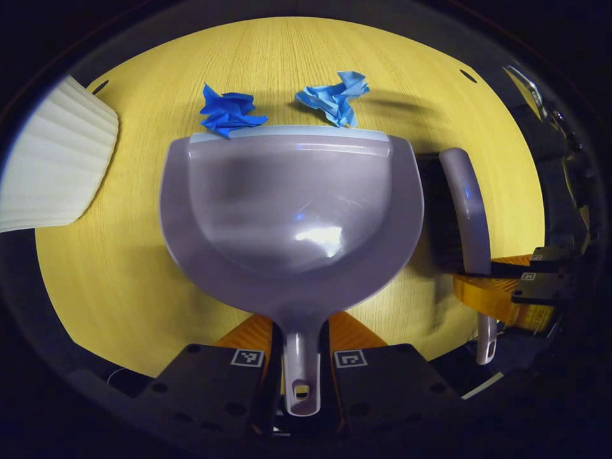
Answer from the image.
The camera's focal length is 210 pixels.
Measure how far the point at (308, 195) and the point at (280, 320) are from each other. (in cm)
Answer:
11.4 centimeters.
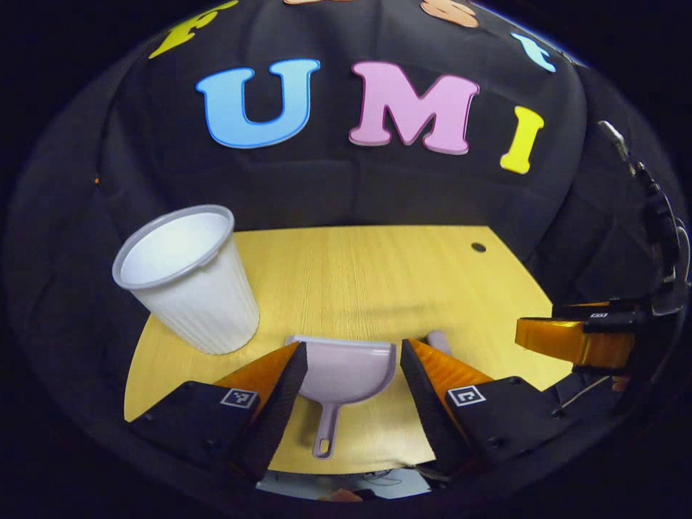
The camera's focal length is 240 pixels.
Measure how far the point at (286, 155) and the broom at (440, 339) are from each other. (in cm)
Answer:
55.3 centimeters.
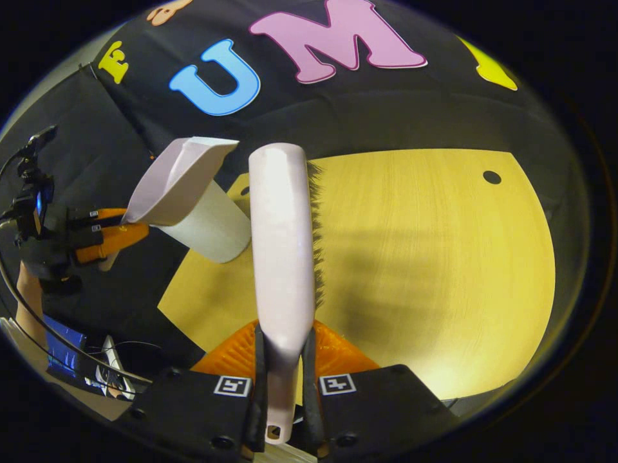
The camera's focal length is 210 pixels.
Measure how far the point at (145, 262) and the bin at (212, 225) are from each other. (in cm)
Answer:
68.0 centimeters.
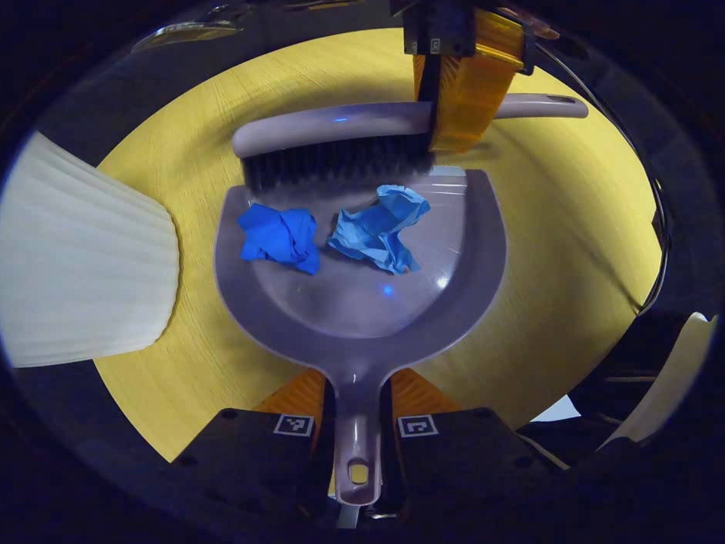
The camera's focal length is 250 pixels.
Measure how far the point at (467, 414) and the grey dustpan at (357, 316) are from each other. (in cm)
Answer:
9.9 centimeters.
